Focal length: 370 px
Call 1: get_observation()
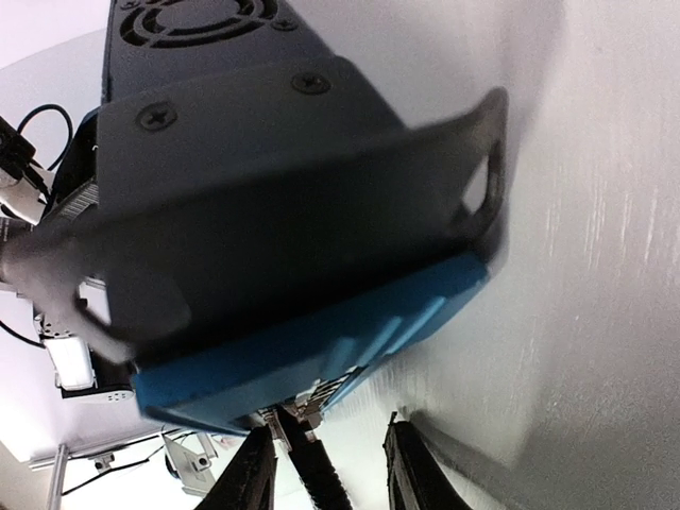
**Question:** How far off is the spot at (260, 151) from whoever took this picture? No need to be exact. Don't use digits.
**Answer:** Forty-five millimetres.

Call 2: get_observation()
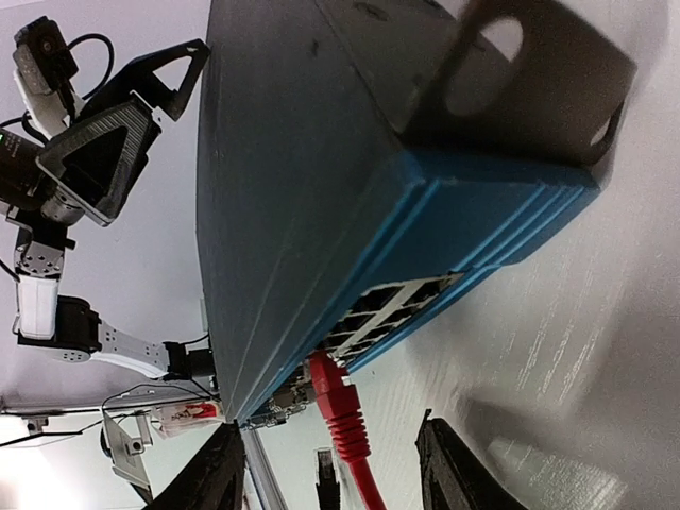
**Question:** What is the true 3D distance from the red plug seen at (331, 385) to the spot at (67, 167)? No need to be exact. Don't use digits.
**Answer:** One hundred ninety-four millimetres.

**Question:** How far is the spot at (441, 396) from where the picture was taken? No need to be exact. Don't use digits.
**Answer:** One hundred one millimetres.

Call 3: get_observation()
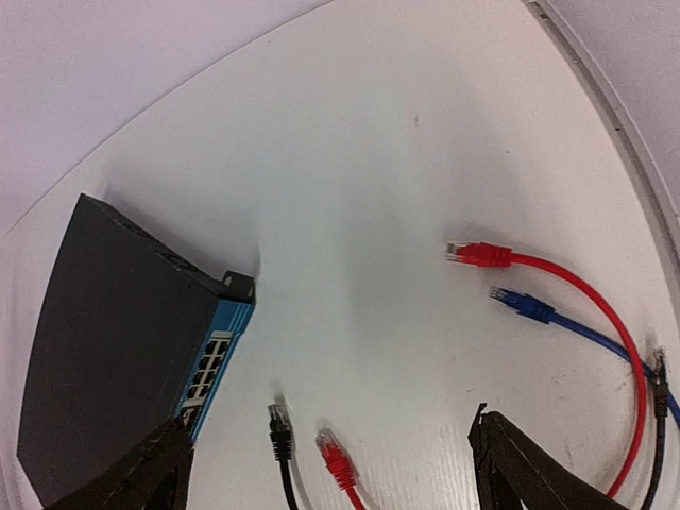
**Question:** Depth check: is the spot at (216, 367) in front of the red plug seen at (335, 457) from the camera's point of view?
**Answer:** Nope.

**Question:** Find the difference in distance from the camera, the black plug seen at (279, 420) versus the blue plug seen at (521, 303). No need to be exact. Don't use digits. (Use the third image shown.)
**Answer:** Fifty millimetres.

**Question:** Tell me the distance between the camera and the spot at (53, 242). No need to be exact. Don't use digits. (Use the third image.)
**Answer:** Four hundred seventy-one millimetres.

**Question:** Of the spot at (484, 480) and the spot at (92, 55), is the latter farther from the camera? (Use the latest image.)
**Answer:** Yep.

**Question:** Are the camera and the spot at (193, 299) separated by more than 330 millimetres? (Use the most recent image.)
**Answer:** Nope.

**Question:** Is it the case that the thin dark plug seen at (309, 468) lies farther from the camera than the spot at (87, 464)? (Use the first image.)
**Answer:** Nope.

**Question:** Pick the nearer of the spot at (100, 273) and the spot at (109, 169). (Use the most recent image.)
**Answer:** The spot at (100, 273).

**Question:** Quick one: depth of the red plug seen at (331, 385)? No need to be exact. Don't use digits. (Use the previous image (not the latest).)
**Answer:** Ninety-nine millimetres.

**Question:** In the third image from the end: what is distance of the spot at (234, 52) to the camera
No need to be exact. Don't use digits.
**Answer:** Fifty-eight millimetres.

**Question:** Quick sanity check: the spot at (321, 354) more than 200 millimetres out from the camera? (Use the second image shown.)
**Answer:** Nope.

